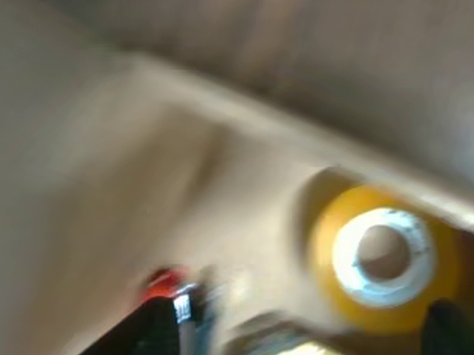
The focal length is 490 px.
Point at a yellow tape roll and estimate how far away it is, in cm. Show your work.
Position in the image: (380, 301)
Edges: (313, 230), (448, 298)
Apparent size = √((448 - 313)² + (298 - 230)²) = 151 px
Real size ≈ 6.0 cm
Distance = focal length · real size / apparent size = 490 · 6.0 / 151 = 19.5 cm
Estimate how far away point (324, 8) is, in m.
0.201
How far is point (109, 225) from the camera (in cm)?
21.6
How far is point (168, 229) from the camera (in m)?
0.211
